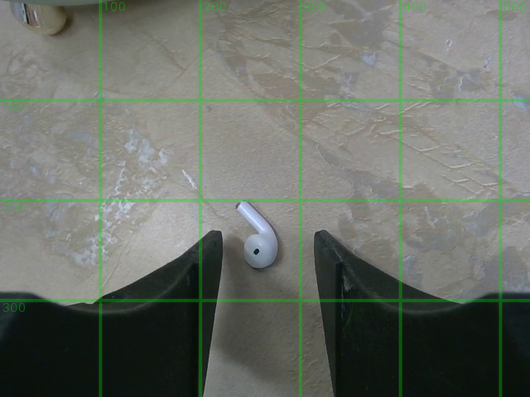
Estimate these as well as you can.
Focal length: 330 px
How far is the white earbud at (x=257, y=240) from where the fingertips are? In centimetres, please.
0.6 cm
